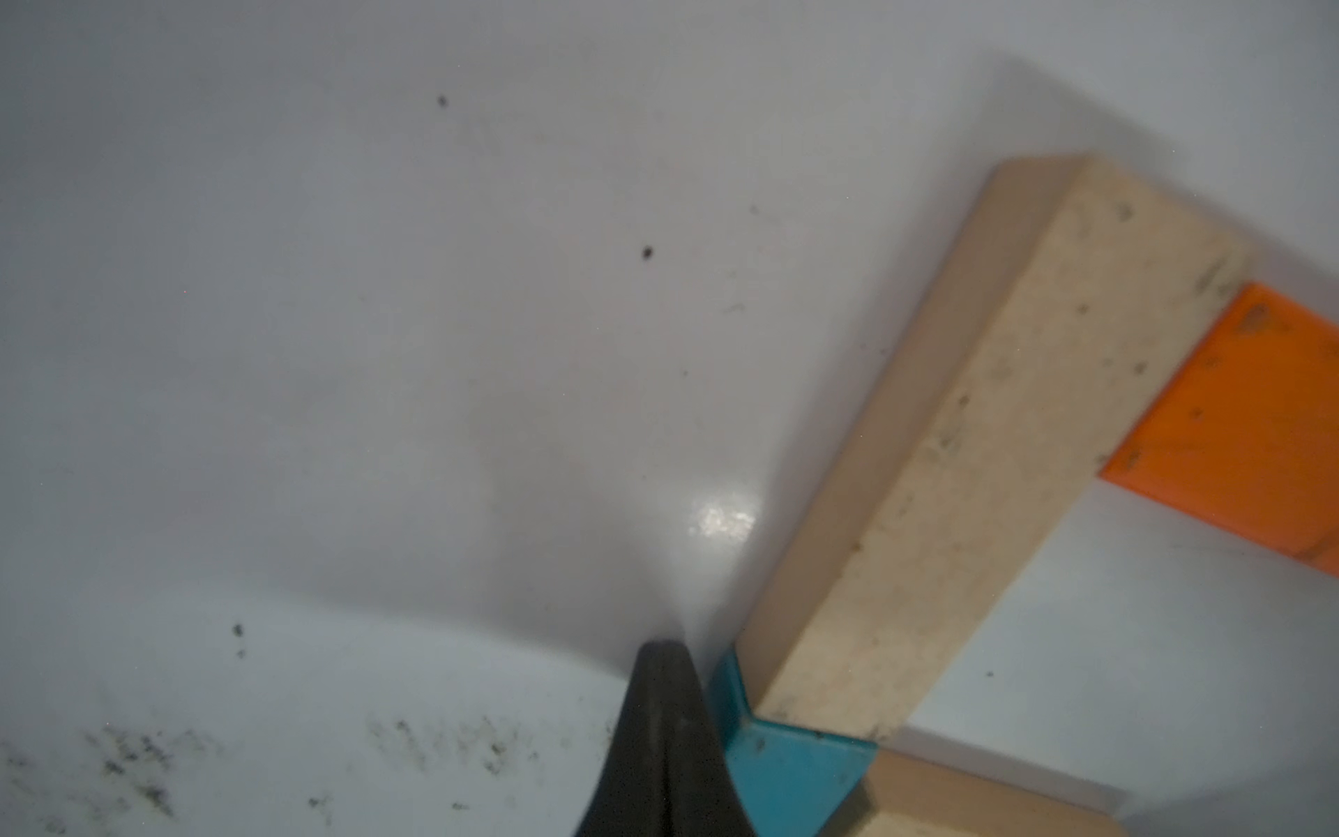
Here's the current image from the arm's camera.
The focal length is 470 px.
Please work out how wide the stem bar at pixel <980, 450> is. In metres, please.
Somewhere near 0.032 m.
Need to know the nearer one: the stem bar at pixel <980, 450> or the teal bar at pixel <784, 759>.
Looks like the stem bar.
